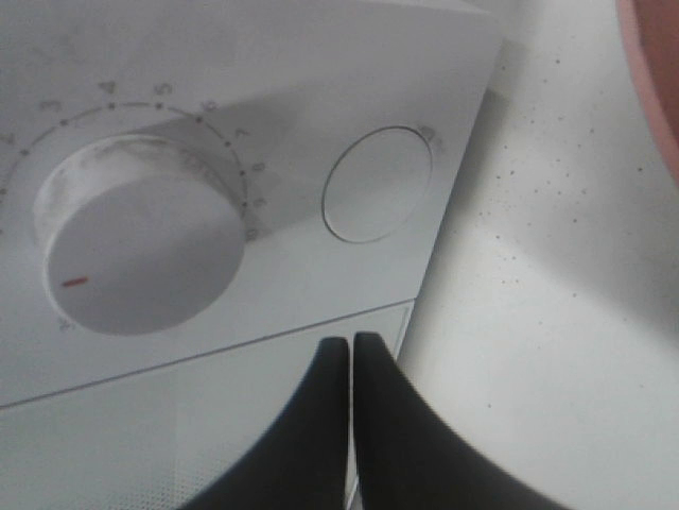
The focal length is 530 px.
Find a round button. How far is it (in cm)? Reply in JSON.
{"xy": [377, 185], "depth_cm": 13.7}
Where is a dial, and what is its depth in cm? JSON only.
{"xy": [137, 250], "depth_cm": 9.4}
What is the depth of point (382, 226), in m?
0.147
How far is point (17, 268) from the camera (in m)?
0.102
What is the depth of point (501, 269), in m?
0.166
